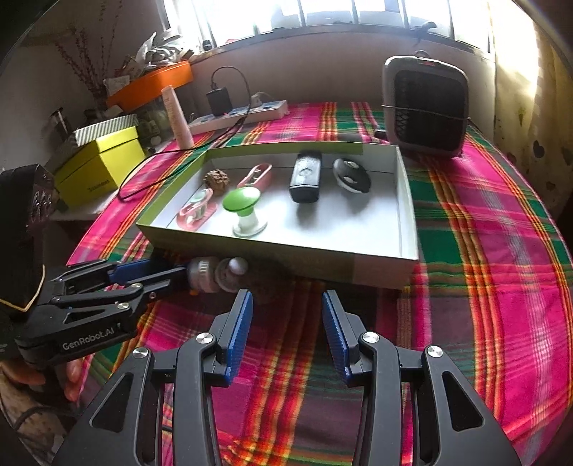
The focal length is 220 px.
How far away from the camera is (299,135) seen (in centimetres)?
32.0

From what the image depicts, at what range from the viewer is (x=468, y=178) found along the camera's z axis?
197 millimetres

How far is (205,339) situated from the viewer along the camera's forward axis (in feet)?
0.248

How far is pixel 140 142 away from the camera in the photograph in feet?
1.702

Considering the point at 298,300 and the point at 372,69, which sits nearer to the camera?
the point at 298,300

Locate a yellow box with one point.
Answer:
(100, 168)

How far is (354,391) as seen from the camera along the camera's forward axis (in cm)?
10.0

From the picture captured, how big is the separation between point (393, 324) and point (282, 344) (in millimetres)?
72

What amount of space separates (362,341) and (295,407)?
66 mm

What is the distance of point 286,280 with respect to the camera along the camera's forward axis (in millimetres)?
152

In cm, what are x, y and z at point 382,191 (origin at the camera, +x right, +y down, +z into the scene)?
(9.8, -4.9, 20.2)

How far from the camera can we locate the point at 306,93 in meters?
0.514

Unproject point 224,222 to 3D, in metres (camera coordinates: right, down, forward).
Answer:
(-0.060, -0.018, 0.214)

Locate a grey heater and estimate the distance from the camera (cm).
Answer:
(425, 107), 18.8 cm

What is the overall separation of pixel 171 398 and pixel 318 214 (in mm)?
193

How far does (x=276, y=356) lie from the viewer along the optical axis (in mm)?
124

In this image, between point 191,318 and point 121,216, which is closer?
point 191,318

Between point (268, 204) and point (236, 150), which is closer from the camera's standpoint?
point (268, 204)

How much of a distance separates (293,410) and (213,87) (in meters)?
0.584
